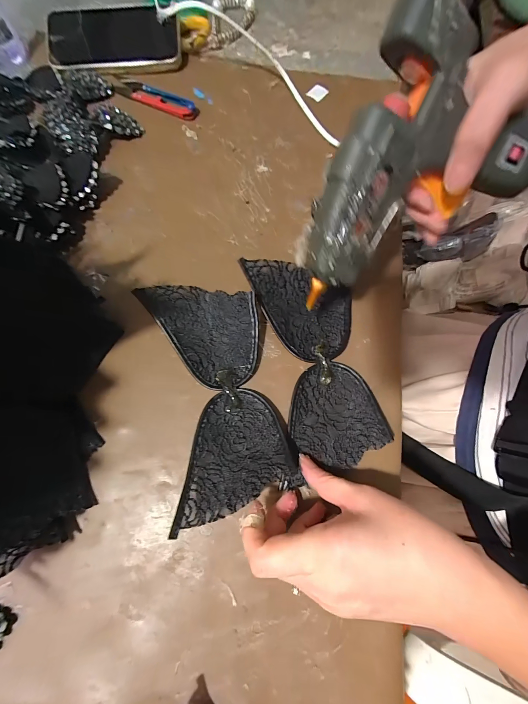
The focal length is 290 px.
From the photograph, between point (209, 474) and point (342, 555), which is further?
point (209, 474)

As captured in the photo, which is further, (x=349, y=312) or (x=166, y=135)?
(x=166, y=135)

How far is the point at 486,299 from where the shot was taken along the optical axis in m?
0.965

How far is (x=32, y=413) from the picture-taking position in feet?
0.758

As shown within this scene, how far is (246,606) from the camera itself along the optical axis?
0.659 ft

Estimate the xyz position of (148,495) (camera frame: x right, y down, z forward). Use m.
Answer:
(-0.094, 0.121, 0.231)

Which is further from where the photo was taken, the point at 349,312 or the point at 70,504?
the point at 349,312

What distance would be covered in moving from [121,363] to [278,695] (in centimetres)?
28.6

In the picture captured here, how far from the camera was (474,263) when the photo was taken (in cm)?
102.1

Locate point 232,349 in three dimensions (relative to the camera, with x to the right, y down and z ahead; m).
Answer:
(-0.027, 0.001, 0.271)

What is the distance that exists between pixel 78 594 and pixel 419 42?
1.381 ft

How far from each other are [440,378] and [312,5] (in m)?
0.543

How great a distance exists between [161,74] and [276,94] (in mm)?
140

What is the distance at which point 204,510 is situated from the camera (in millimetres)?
207

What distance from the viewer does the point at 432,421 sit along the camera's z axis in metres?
0.319

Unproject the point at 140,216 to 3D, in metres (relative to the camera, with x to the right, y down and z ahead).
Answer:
(-0.129, -0.139, 0.327)

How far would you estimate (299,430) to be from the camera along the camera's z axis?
245 mm

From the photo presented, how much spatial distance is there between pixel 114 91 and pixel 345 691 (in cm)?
63.8

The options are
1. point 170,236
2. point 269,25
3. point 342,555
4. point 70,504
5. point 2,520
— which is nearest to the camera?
point 342,555

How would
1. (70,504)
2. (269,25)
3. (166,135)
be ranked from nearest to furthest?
(70,504)
(166,135)
(269,25)

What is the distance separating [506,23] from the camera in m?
0.760

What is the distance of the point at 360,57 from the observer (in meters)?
0.409

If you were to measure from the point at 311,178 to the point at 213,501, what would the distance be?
0.345 meters
